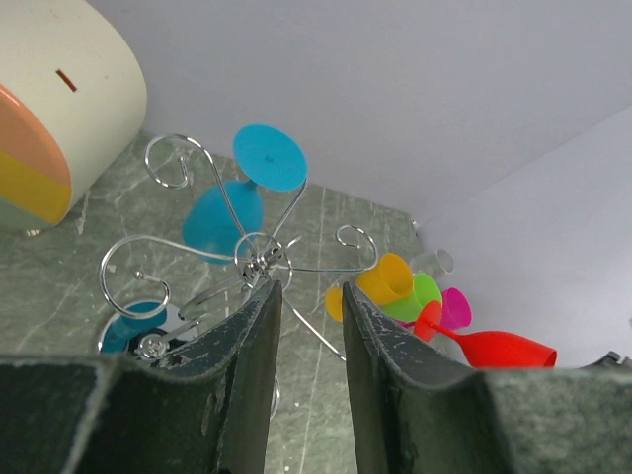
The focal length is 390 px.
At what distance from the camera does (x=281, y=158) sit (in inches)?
14.34

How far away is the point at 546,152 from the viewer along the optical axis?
90.0cm

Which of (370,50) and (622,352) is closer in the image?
(370,50)

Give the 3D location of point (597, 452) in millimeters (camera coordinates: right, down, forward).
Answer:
(26, 20, 36)

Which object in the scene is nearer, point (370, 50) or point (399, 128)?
point (370, 50)

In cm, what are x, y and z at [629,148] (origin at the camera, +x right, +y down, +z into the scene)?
(63.3, -18.3, 76.9)

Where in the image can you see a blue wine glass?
(267,158)

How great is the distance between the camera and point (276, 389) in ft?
2.064

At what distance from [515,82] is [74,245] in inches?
30.67

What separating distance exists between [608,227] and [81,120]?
926 mm

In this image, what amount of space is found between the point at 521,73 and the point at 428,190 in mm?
374

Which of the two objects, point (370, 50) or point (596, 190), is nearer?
point (370, 50)

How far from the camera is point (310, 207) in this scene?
88.0 cm

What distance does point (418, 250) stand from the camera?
3.536ft

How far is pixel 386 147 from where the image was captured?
0.829m

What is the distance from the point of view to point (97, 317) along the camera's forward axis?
1.694ft

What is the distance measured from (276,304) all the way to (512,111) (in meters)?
0.797

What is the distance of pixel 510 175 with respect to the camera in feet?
3.162
